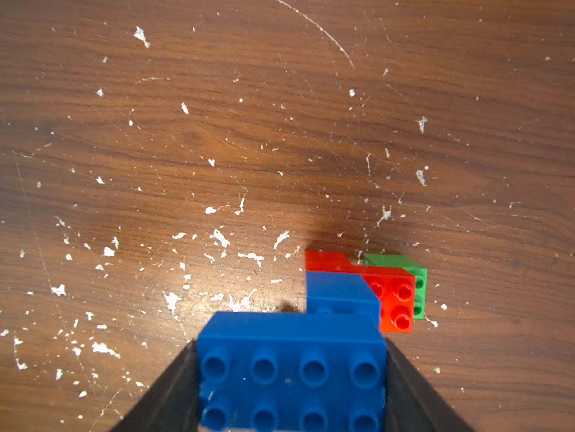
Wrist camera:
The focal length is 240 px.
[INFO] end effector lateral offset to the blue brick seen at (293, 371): 0.3 centimeters to the right
